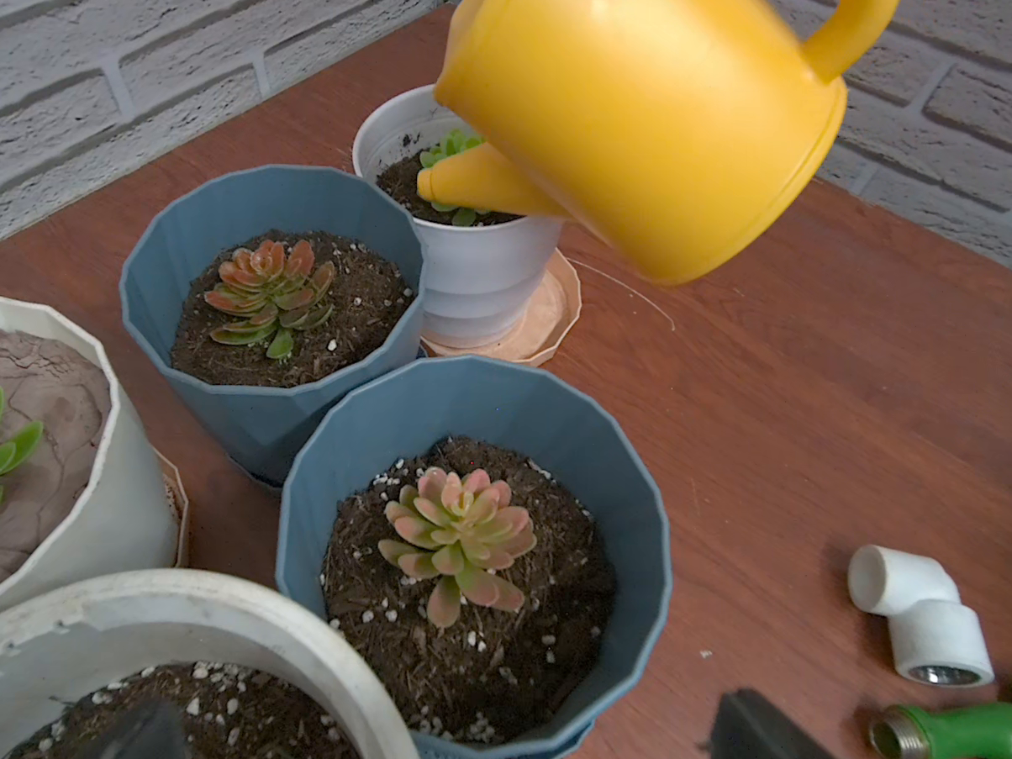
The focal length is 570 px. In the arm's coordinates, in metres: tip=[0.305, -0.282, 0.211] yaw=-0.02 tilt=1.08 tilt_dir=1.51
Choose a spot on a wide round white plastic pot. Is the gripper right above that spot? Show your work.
Wide round white plastic pot: pixel (119, 532)
Where the gripper would land: (436, 749)
Error right in the image: about -0.121 m
Error up in the image: about 0.073 m
Image right, in the arm's axes = (cos(yaw), sin(yaw)) = (cos(-0.02), sin(-0.02)) = (1.000, -0.020)
Image up, in the arm's axes = (-sin(yaw), cos(yaw)) = (0.020, 1.000)
Move = error right * image right + error up * image up = -0.121 * (1.000, -0.020) + 0.073 * (0.020, 1.000) = (-0.120, 0.075) m
Goal = tip + move = (0.305, -0.282) + (-0.120, 0.075) = (0.185, -0.207) m
Distance to move = sqrt((-0.120)^2 + 0.075^2) = 0.142 m
Lined up (within 0.02 m)? 0.142 >= 0.02, so no
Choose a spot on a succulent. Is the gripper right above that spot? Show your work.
Succulent: pixel (466, 535)
Where the gripper would land: (436, 749)
Error right in the image: about 0.014 m
Error up in the image: about 0.072 m
Image right, in the arm's axes = (cos(yaw), sin(yaw)) = (cos(-0.02), sin(-0.02)) = (1.000, -0.020)
Image up, in the arm's axes = (-sin(yaw), cos(yaw)) = (0.020, 1.000)
Move = error right * image right + error up * image up = 0.014 * (1.000, -0.020) + 0.072 * (0.020, 1.000) = (0.015, 0.072) m
Goal = tip + move = (0.305, -0.282) + (0.015, 0.072) = (0.320, -0.210) m
Distance to move = sqrt(0.015^2 + 0.072^2) = 0.074 m
Lined up (within 0.02 m)? 0.074 >= 0.02, so no
